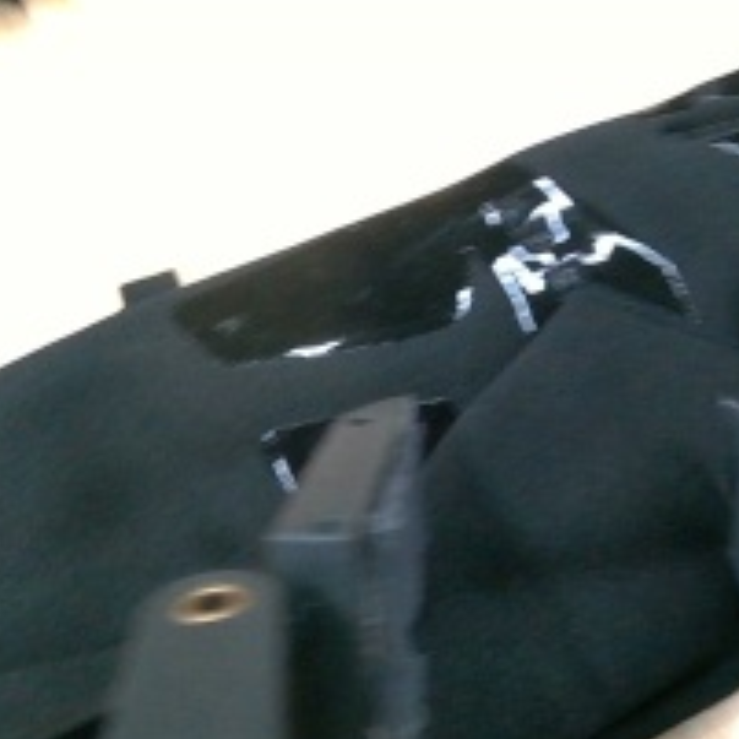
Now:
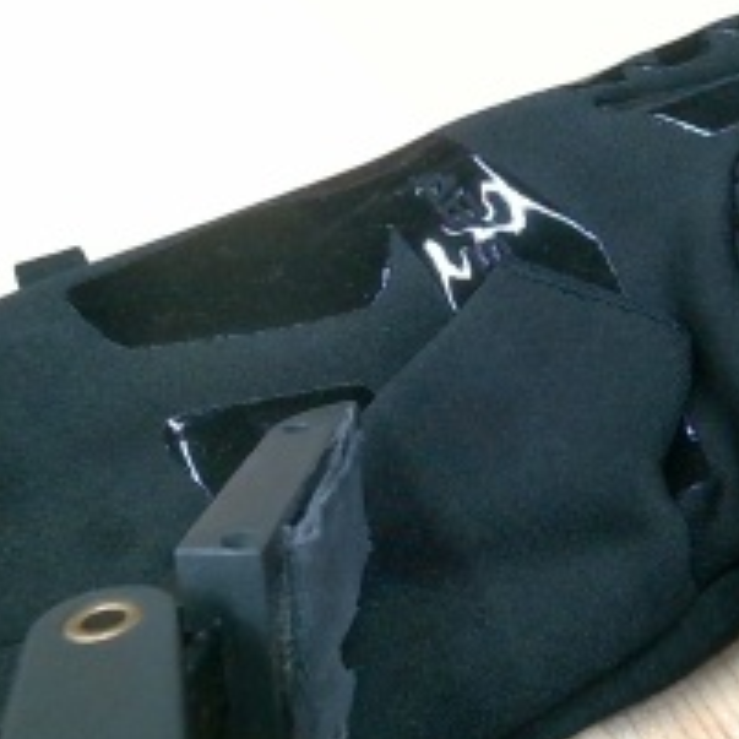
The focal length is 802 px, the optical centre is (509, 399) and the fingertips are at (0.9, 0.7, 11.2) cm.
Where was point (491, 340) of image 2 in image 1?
[567, 361]
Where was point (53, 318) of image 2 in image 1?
[158, 335]
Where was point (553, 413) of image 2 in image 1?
[628, 433]
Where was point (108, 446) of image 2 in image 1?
[211, 458]
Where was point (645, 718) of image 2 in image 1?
[724, 723]
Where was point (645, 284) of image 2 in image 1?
[714, 310]
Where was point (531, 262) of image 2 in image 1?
[605, 286]
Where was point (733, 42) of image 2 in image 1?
out of view
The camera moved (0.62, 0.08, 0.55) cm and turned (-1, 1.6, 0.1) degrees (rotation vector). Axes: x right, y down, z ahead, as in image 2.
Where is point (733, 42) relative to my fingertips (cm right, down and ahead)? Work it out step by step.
Match in image 1: out of view, so can't triangulate
Estimated depth ~ 16.1 cm
Right of the camera = (x - centre x) * depth / focal length = (733 - 509) * 16.1 / 802 = 4.5 cm
Down from the camera = (y - centre y) * depth / focal length = (42 - 399) * 16.1 / 802 = -7.2 cm
Offset = (right, down, depth) - fingertips = (4.5, -7.2, 16.1) - (0.9, 0.7, 11.2) = (3.6, -7.9, 4.9) cm
Between the fingers? no
